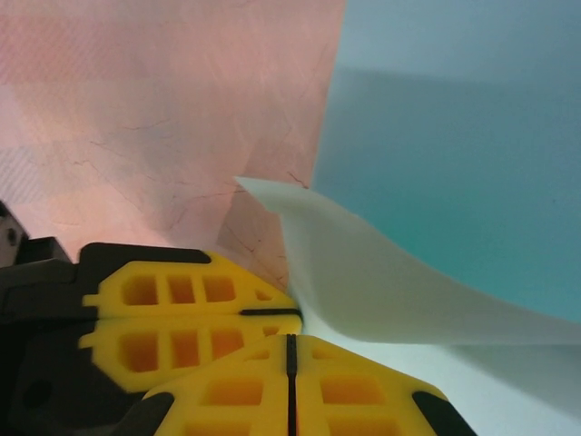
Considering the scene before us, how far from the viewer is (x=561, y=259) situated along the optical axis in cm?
6.9

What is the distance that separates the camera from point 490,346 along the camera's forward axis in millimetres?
85

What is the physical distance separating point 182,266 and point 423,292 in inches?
2.91

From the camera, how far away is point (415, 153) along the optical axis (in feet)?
0.268

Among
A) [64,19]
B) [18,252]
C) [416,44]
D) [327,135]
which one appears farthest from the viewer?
[64,19]

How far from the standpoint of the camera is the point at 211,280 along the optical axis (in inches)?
4.71

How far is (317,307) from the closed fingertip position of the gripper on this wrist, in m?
0.029

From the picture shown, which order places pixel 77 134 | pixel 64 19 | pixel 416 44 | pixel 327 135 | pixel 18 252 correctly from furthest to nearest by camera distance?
pixel 77 134 → pixel 64 19 → pixel 18 252 → pixel 327 135 → pixel 416 44

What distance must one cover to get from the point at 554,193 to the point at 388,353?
0.209 ft

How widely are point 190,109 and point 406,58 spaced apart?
83mm

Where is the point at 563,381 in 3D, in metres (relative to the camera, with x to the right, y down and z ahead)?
(0.060, 0.035, 0.077)

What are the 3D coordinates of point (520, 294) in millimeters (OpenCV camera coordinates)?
(51, 16, 77)

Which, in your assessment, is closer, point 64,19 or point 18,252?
point 18,252

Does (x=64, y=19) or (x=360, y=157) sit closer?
(x=360, y=157)

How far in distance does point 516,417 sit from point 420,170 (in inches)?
2.56

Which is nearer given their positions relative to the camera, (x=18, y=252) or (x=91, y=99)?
(x=18, y=252)

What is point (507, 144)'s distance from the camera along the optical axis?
0.228 ft

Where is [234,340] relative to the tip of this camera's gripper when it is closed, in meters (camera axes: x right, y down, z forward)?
(-0.017, 0.002, 0.017)

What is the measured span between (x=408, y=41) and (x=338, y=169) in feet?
0.115

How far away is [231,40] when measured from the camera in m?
0.108

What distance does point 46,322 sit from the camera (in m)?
0.093

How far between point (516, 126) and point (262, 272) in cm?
9.3

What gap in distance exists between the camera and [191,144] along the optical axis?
13.9 cm

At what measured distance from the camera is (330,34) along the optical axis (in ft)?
0.283

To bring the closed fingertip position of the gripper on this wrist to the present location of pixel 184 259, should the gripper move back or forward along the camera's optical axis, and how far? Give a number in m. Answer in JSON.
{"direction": "forward", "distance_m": 0.027}

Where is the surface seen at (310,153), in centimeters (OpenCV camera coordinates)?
(0.7, -1.9, 10.2)

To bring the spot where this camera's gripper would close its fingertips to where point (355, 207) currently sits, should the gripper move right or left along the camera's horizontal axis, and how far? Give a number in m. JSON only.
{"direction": "right", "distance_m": 0.017}
